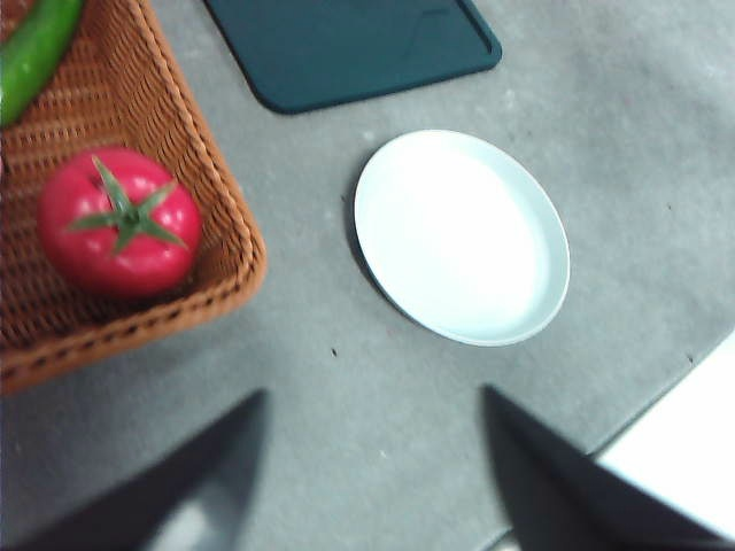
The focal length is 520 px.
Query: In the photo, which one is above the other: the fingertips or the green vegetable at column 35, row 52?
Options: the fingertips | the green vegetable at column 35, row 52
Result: the green vegetable at column 35, row 52
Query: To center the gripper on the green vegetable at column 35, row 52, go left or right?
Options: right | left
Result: left
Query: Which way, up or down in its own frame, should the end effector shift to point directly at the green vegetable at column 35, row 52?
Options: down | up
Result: up
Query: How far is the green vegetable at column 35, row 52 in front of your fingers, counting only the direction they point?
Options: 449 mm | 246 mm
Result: 246 mm
